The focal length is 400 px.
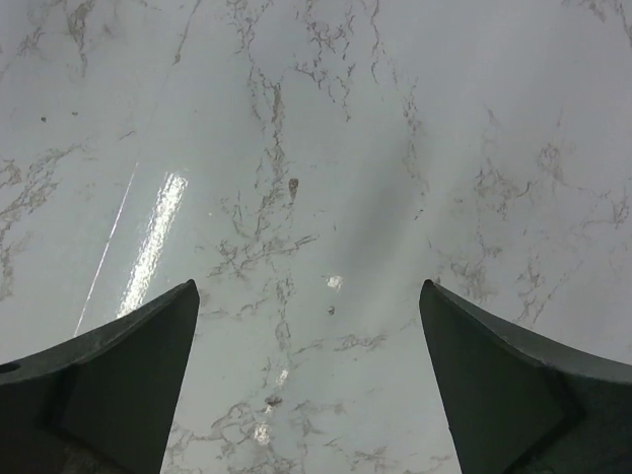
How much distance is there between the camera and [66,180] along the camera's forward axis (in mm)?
284

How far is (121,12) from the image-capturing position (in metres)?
0.273

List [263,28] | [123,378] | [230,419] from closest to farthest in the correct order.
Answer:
[123,378], [263,28], [230,419]

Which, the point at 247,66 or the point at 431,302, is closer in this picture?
the point at 431,302

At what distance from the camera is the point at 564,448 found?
0.218 feet

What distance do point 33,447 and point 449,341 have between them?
0.103 meters

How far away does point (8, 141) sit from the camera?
28.1 cm

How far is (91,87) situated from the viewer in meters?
0.278

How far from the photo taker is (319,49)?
0.911ft

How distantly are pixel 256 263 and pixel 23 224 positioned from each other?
174 millimetres

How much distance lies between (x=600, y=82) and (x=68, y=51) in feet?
1.241

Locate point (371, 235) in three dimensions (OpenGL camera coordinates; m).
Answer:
(0.041, 0.001, -0.291)

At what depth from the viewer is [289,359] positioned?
0.300m

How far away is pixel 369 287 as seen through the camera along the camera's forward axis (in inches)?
11.61

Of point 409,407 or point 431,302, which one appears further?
point 409,407

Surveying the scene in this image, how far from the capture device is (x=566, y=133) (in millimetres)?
285

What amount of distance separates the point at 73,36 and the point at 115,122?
65 mm

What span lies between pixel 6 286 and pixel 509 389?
1.125ft

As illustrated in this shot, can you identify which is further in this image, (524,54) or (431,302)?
(524,54)

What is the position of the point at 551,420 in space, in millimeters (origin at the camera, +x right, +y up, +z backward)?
(41, -32, -69)

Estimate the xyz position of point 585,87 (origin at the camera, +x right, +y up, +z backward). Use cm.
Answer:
(19.3, 10.7, -28.2)

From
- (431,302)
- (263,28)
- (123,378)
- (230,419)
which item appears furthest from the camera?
(230,419)

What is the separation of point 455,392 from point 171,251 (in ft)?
0.760
